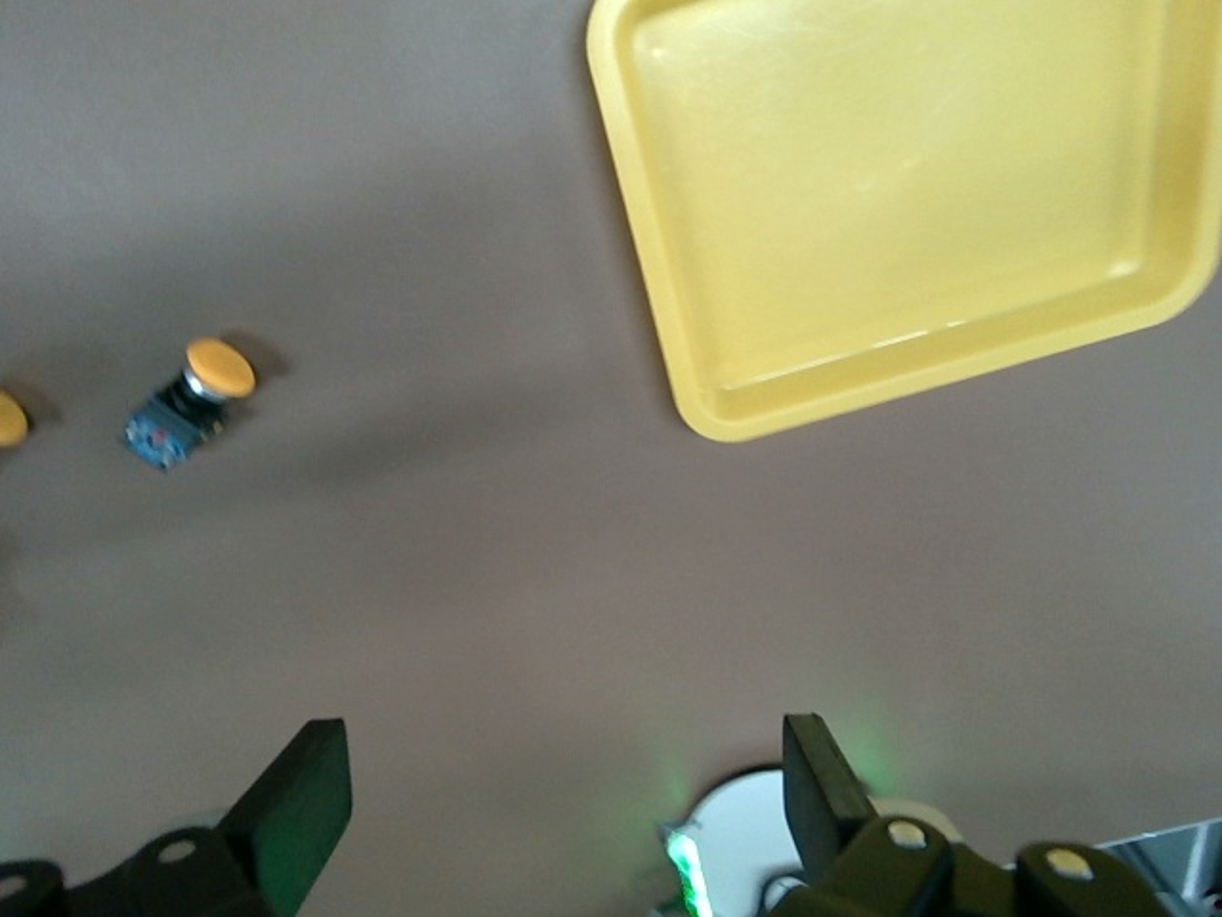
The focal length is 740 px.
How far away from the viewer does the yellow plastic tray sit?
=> 42.9cm.
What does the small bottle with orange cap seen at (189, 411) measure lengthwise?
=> 8.5cm.
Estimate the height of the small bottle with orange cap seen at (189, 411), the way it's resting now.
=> 3.2cm.
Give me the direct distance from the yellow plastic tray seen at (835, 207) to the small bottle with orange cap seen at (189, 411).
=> 39.4cm.
